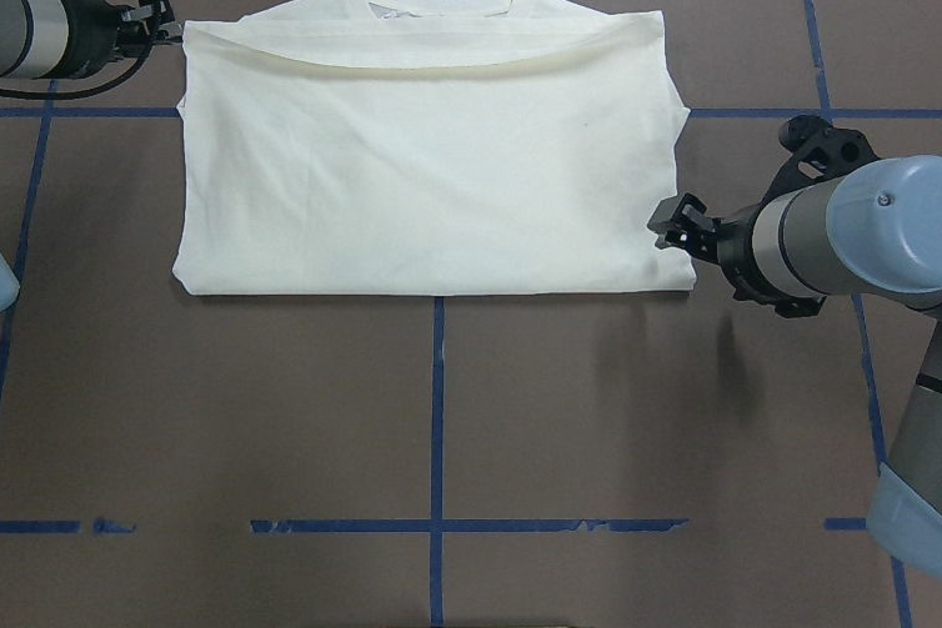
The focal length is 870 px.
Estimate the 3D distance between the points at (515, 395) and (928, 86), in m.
0.546
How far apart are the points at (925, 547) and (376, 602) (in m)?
0.431
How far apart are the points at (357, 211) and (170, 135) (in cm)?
21.3
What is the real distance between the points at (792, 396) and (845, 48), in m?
0.385
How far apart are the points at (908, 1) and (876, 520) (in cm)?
63.2
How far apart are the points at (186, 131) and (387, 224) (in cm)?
22.8
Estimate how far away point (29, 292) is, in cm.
82.4
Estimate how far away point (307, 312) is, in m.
0.824
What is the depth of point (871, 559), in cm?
75.3
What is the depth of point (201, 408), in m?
0.791
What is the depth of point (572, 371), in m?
0.807
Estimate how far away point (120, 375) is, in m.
0.798
